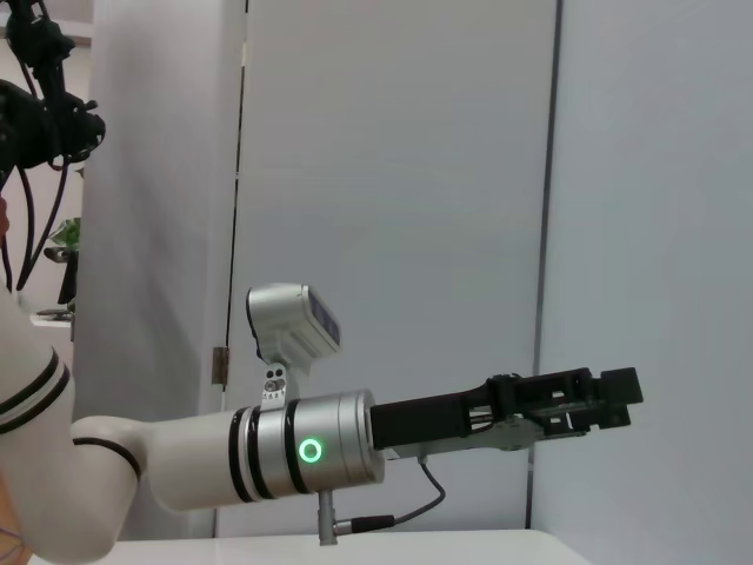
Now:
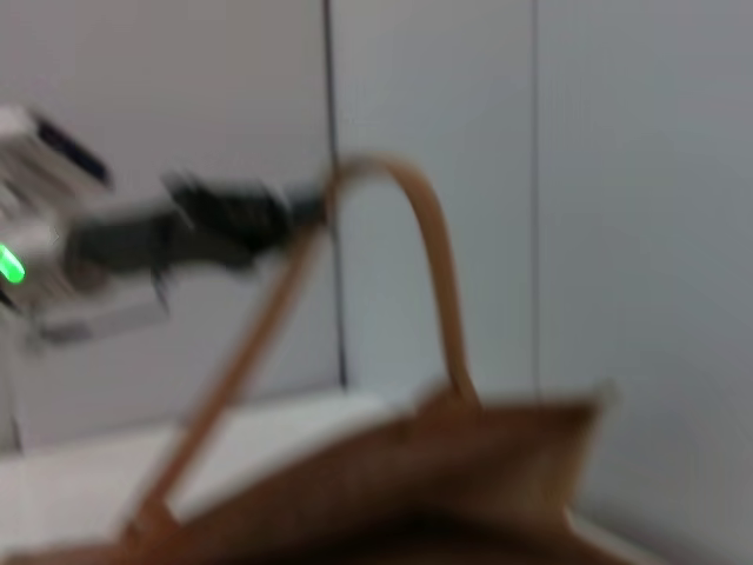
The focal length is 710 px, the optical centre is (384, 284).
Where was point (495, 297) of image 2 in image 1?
[731, 445]
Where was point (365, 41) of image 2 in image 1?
[594, 160]
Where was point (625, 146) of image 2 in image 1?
out of view
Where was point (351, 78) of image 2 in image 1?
[573, 193]
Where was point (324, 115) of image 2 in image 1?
[538, 226]
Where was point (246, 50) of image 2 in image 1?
[472, 160]
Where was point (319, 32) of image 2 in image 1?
[544, 147]
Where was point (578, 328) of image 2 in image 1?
out of view
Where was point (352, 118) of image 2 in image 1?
[570, 232]
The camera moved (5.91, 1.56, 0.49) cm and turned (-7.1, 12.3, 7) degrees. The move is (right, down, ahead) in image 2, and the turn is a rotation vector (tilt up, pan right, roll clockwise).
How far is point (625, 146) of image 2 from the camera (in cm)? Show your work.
In image 1: out of view, so can't triangulate
Depth by eye ≈ 49.5 cm
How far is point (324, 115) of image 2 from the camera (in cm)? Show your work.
In image 1: (538, 226)
Lens distortion: small
Corrected for the turn = (538, 226) rotated by (7.1, -12.3, -7) degrees = (371, 129)
Shift in x = 371 − 324 = 47 px
Pixels from centre = 371 − 384 = -13 px
Depth = (focal length × move right − pixels from centre × move ahead) ÷ shift = (710 × 5.91 − (-13) × 0.49) ÷ 47 = (4196.1 − (-6.37)) ÷ 47 = 4202.47 ÷ 47 = 89.4 cm
